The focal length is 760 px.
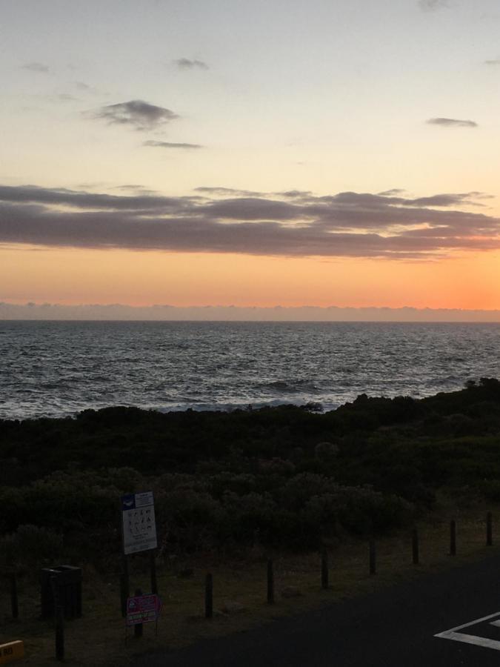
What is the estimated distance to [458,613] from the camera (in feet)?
42.4

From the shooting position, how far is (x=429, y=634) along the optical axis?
11812 mm

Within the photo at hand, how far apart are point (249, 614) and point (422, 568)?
486 cm

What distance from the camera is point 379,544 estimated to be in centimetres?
1919

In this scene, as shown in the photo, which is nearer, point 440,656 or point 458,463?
point 440,656

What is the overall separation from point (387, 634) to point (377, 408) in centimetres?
3737

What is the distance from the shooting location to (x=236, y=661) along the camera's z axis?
35.7ft

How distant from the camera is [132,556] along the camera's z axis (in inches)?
677

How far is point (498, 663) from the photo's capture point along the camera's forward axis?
1055cm

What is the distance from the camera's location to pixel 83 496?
19.6 meters

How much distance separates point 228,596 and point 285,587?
3.97 feet

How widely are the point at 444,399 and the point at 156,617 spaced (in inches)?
1798

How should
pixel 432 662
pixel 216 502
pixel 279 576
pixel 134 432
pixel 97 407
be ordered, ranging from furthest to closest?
pixel 97 407 → pixel 134 432 → pixel 216 502 → pixel 279 576 → pixel 432 662

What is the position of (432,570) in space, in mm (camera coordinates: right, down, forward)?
(3951, 5110, 16328)

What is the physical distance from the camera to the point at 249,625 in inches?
502

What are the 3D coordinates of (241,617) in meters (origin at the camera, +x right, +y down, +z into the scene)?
(-0.14, 4.94, 13.16)

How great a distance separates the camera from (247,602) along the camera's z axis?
1423 cm

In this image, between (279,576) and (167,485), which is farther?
(167,485)

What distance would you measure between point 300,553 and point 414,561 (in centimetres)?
278

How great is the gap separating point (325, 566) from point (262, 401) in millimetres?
57680

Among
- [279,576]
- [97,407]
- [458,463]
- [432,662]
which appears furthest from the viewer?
[97,407]

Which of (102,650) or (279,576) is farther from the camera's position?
(279,576)

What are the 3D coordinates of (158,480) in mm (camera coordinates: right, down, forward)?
(-2917, 4670, 24016)
